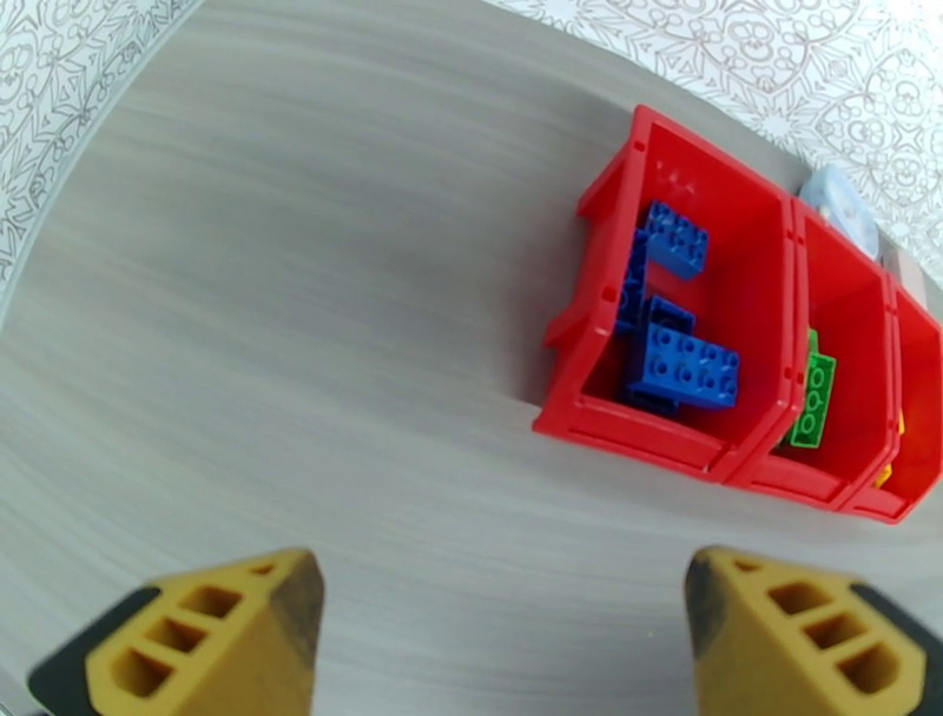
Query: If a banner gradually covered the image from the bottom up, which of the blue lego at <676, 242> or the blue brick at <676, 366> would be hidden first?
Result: The blue brick.
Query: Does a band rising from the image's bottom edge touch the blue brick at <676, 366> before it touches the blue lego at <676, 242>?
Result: Yes.
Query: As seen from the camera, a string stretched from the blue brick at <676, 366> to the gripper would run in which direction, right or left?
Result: Left.
